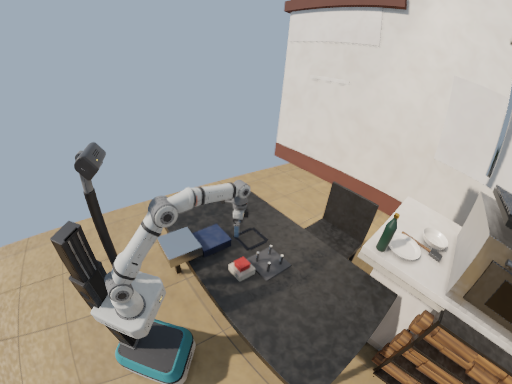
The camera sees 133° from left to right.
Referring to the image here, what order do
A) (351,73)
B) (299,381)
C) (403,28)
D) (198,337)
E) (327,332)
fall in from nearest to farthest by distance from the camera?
(299,381), (327,332), (198,337), (403,28), (351,73)

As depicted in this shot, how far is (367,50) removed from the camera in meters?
2.69

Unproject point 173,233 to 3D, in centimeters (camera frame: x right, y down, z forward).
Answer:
(-50.2, 25.3, 126.6)

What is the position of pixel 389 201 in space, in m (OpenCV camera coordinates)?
(2.177, 0.155, 3.152)

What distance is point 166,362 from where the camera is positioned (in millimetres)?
1013

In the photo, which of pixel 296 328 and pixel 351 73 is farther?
pixel 351 73

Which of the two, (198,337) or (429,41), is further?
(429,41)

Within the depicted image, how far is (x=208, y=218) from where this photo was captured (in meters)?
1.62

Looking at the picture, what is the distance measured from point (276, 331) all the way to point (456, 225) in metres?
1.87

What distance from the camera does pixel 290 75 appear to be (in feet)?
13.32

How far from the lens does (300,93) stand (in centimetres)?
401.8

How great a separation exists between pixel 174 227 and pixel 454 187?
11.428 feet

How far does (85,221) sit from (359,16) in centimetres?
519.7

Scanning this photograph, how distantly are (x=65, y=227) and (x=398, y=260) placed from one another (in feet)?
5.61

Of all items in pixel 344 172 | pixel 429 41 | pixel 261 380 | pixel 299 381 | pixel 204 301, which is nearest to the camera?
pixel 299 381

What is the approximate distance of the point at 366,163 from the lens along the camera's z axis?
3.36 meters

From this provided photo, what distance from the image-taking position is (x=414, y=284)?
953 mm

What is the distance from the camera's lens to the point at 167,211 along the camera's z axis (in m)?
0.73

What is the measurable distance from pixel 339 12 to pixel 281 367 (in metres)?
4.54

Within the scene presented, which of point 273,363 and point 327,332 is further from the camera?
point 327,332

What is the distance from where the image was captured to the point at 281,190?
363.6 centimetres

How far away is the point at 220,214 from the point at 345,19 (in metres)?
3.72

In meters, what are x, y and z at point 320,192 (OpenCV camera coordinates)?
(1.110, 0.009, 3.695)
